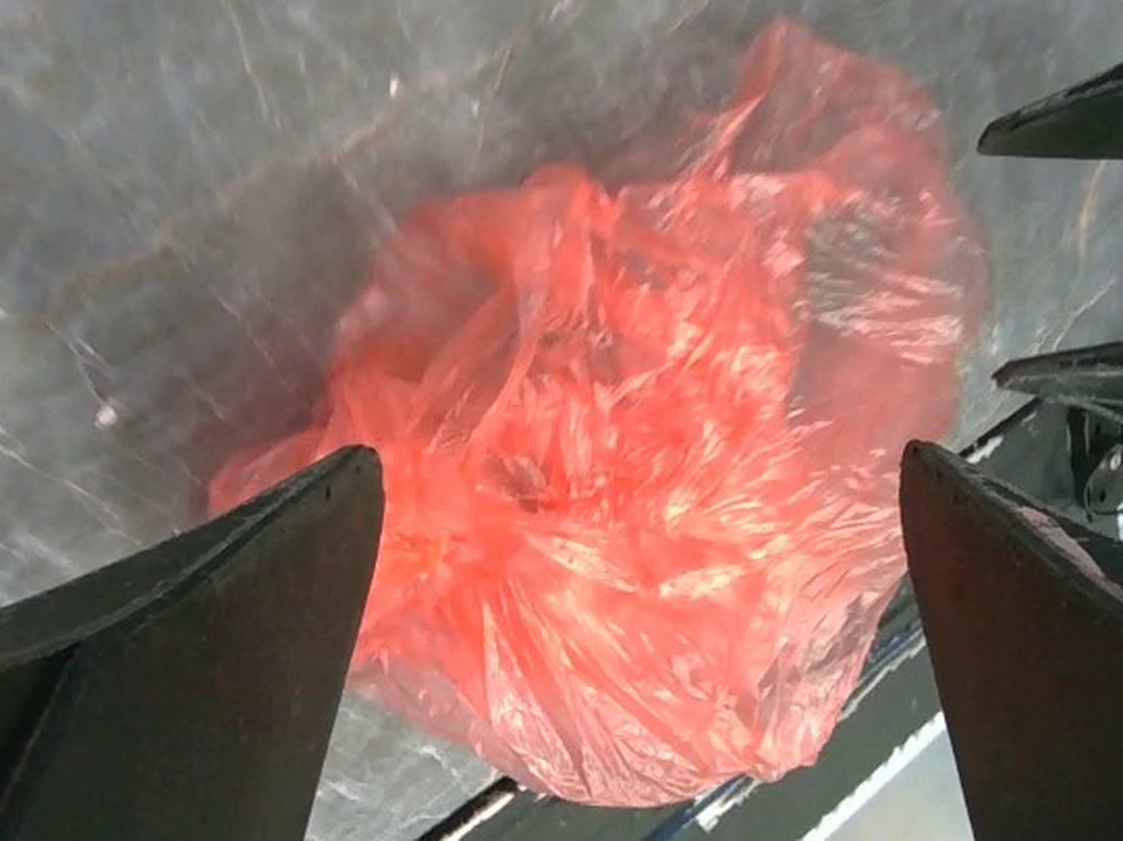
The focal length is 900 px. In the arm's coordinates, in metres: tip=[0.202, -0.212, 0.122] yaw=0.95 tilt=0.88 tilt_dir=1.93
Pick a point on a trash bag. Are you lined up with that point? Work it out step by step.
Trash bag: pixel (642, 372)
Going straight down, the gripper lands at: (478, 389)
Error right in the picture ≈ 0.041 m
Error up in the picture ≈ -0.001 m
Picture right, in the arm's axes = (cos(yaw), sin(yaw)) = (cos(0.95), sin(0.95)) = (0.582, 0.813)
Picture up, in the arm's axes = (-sin(yaw), cos(yaw)) = (-0.813, 0.582)
Move = error right * picture right + error up * picture up = 0.041 * (0.582, 0.813) + (-0.001) * (-0.813, 0.582) = (0.025, 0.033) m
Goal = tip + move = (0.202, -0.212) + (0.025, 0.033) = (0.227, -0.179) m
Length of the move = sqrt(0.025^2 + 0.033^2) = 0.041 m
Lined up (within 0.02 m)? 0.041 >= 0.02, so no
